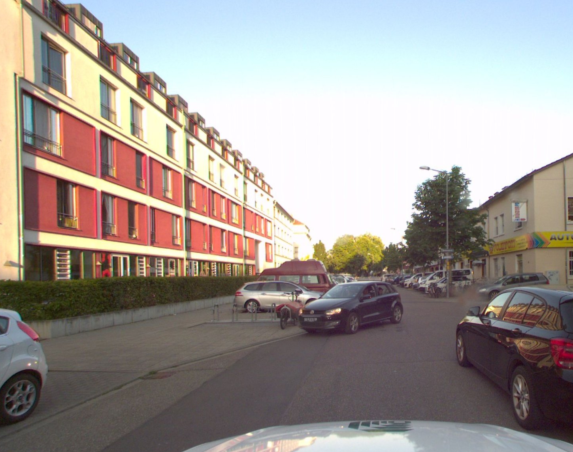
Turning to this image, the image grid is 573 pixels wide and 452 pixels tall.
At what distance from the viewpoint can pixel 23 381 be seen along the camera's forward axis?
5.38m

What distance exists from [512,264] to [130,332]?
2540 cm

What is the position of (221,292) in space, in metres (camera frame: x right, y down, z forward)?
(-3.59, 3.95, 23.82)

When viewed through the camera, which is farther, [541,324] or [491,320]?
[491,320]

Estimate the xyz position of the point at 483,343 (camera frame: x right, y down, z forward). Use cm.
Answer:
(260, 152, 451)

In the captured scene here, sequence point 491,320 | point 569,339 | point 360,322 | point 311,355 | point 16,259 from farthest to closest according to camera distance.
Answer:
point 16,259
point 360,322
point 311,355
point 491,320
point 569,339

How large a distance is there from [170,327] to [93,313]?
2454mm

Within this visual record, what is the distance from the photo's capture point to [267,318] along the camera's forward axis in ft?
50.2

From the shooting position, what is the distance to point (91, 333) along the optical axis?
42.1ft

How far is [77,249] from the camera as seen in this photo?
23.5 meters

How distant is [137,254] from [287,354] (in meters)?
22.8

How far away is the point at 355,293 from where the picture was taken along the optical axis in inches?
471

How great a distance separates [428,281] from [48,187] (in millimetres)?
25781

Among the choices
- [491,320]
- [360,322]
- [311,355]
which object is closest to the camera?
[491,320]

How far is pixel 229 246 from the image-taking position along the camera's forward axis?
44.4 m

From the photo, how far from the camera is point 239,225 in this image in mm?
48164

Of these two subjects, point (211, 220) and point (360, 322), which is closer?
point (360, 322)

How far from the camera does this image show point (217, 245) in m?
41.6

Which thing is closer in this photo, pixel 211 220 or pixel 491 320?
pixel 491 320

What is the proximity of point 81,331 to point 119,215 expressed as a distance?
15.3 m

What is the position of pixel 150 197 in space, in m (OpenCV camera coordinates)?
(-9.18, -1.82, 30.74)

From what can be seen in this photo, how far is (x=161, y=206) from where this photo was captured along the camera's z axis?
31.9m

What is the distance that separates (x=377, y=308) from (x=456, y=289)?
16.5 meters
